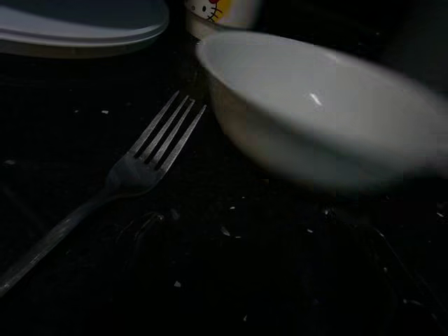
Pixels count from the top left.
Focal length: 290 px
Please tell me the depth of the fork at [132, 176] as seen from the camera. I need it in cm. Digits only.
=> 14.0
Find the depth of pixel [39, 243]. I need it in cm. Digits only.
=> 10.4
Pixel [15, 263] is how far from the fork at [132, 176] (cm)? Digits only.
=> 5.8
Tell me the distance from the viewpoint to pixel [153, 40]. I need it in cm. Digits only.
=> 24.6
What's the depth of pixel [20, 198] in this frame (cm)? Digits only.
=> 11.5
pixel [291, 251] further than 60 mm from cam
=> Yes
